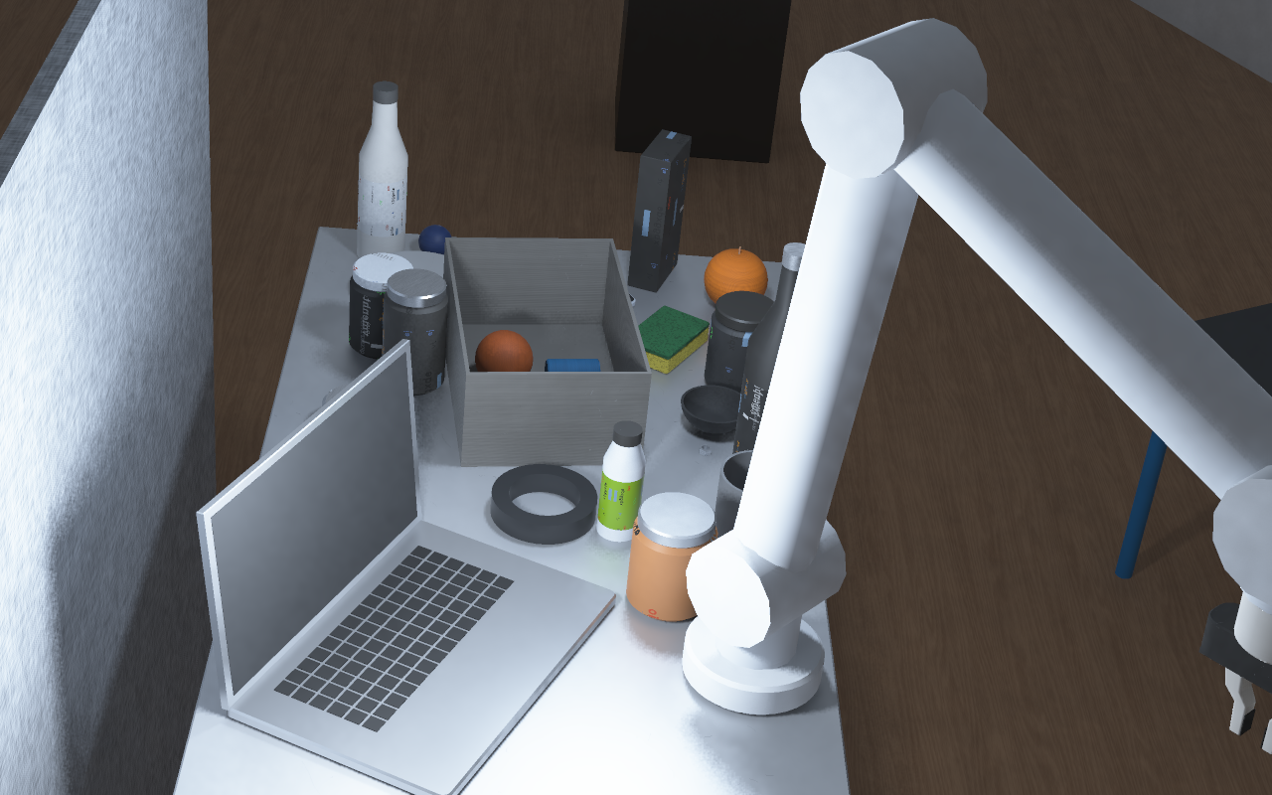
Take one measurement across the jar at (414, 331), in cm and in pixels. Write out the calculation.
Real size ≈ 7.0 cm
Opposite edges: (382, 330), (445, 333)
Apparent size = sqrt((445 - 382)^2 + (333 - 330)^2) = 63 px
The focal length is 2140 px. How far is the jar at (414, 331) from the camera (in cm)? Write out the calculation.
Distance from the camera = focal length * real size / apparent size = 2140 * 7.0 / 63 = 237.8 cm
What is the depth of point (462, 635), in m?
2.074
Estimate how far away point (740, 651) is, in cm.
203.0
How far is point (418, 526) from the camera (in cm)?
221.8
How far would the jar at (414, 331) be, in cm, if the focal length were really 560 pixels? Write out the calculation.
Distance from the camera = focal length * real size / apparent size = 560 * 7.0 / 63 = 62.2 cm
